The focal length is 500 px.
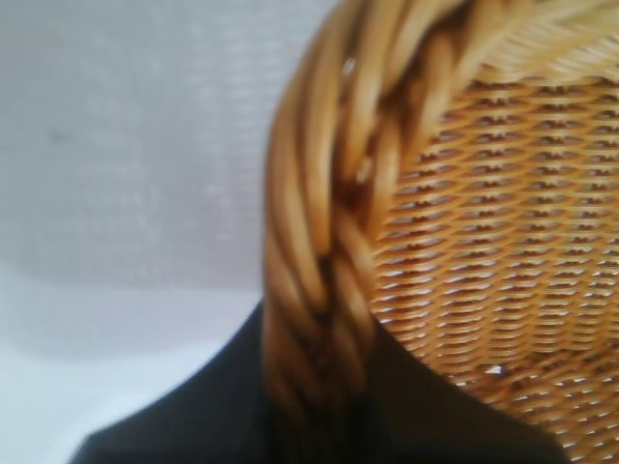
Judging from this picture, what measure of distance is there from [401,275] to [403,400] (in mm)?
96

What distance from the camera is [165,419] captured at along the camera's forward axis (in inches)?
2.51

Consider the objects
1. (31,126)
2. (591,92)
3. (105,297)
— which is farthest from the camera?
(105,297)

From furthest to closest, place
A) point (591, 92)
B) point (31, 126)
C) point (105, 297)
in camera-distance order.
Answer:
1. point (105, 297)
2. point (31, 126)
3. point (591, 92)

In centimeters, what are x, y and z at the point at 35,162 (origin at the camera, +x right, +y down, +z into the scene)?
(-10.4, -2.1, 18.7)

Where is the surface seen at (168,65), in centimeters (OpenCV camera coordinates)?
(-5.5, -5.8, 18.8)

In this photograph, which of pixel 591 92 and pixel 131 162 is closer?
pixel 591 92

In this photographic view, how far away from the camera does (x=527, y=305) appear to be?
18.6cm

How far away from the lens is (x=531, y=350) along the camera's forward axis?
0.196 meters

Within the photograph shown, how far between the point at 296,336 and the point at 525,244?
0.398 feet

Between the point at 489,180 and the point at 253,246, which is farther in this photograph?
the point at 253,246

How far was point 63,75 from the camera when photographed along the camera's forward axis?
180 millimetres

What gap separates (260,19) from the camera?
19.2 cm

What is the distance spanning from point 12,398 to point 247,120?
155 millimetres

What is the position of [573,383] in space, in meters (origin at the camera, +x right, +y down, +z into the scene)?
(0.098, 0.063, 0.192)

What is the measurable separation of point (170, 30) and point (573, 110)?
141 mm

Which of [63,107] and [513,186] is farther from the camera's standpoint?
[63,107]

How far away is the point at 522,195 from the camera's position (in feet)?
0.544

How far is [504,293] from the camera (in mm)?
181

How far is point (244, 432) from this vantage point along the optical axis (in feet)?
0.194

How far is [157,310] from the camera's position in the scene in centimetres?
22.1

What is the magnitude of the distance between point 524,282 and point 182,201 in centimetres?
13.7

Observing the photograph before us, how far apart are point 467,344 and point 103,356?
0.506 ft
